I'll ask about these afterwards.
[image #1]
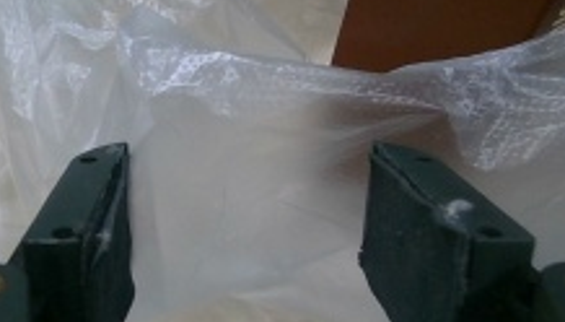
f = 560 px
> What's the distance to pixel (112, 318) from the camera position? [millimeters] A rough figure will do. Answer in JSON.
{"estimate_mm": 81}
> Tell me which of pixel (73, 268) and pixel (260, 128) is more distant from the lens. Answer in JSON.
{"estimate": "pixel (260, 128)"}
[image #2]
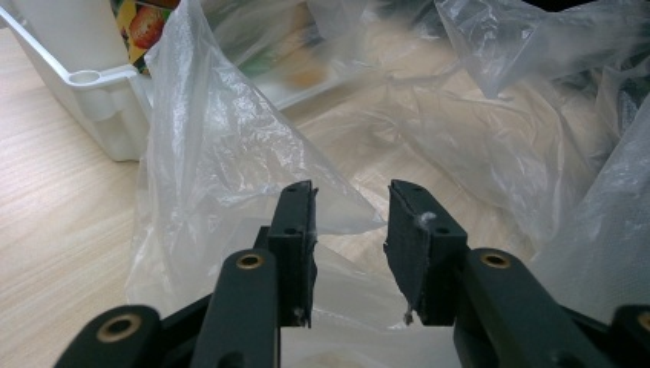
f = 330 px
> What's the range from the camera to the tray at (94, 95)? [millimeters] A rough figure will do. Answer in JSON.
{"estimate_mm": 195}
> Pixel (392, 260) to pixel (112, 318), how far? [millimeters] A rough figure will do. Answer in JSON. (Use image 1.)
{"estimate_mm": 45}
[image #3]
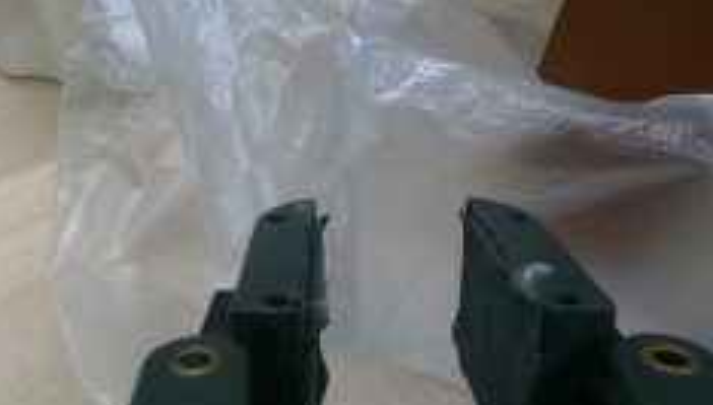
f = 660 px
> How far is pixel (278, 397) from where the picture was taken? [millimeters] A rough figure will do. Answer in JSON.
{"estimate_mm": 76}
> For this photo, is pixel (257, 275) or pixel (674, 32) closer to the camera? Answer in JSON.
{"estimate": "pixel (257, 275)"}
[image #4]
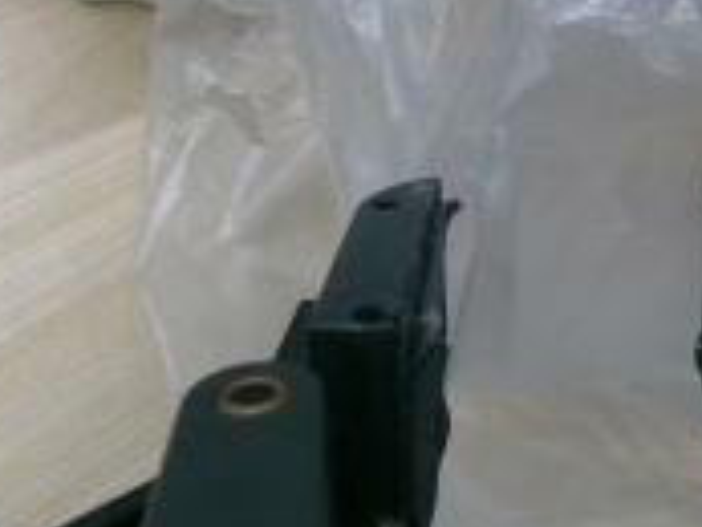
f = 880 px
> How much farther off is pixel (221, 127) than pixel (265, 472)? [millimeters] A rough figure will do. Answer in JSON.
{"estimate_mm": 154}
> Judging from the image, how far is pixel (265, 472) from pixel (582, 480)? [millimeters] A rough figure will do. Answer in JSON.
{"estimate_mm": 127}
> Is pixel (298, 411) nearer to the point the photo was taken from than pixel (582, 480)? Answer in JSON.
{"estimate": true}
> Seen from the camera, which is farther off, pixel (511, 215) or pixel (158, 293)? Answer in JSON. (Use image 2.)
{"estimate": "pixel (511, 215)"}
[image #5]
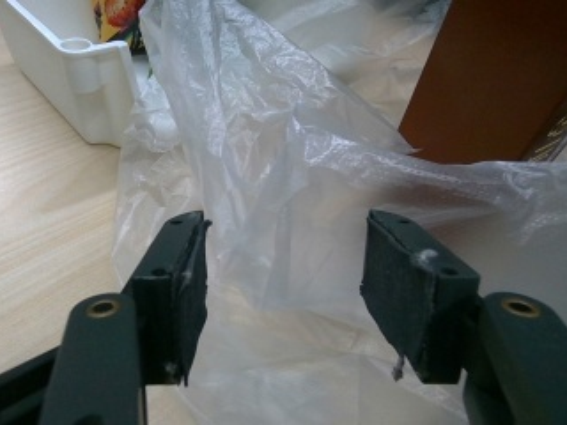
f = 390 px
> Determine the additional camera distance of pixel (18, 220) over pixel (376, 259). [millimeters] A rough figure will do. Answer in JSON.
{"estimate_mm": 115}
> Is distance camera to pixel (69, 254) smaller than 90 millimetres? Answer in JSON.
{"estimate": false}
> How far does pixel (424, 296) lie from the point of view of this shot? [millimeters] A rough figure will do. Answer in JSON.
{"estimate_mm": 75}
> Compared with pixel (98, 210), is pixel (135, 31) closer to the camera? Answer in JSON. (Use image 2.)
{"estimate": false}
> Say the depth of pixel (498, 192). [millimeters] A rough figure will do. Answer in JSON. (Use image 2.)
{"estimate_mm": 246}
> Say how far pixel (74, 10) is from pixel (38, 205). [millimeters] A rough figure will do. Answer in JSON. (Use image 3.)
{"estimate_mm": 71}
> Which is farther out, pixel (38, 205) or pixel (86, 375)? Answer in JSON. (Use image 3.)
{"estimate": "pixel (38, 205)"}
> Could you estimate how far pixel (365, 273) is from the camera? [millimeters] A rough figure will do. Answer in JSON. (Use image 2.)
{"estimate_mm": 211}
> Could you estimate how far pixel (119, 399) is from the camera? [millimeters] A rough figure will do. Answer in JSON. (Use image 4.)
{"estimate_mm": 197}
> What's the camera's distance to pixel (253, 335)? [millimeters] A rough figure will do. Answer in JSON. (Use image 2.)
{"estimate_mm": 51}
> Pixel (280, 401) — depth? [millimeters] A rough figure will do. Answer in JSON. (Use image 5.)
{"estimate_mm": 168}
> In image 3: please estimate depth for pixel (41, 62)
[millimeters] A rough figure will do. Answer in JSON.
{"estimate_mm": 252}
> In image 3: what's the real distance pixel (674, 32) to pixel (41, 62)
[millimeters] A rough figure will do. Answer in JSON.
{"estimate_mm": 220}
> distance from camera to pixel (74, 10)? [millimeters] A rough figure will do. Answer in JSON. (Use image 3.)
{"estimate_mm": 232}
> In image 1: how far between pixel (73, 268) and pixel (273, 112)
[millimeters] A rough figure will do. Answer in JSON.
{"estimate_mm": 52}
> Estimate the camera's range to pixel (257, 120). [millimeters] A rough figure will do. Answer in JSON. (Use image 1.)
{"estimate_mm": 109}
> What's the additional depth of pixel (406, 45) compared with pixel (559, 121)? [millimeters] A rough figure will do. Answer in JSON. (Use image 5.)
{"estimate_mm": 159}
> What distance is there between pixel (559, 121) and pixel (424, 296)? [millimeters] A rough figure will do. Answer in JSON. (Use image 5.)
{"estimate_mm": 107}
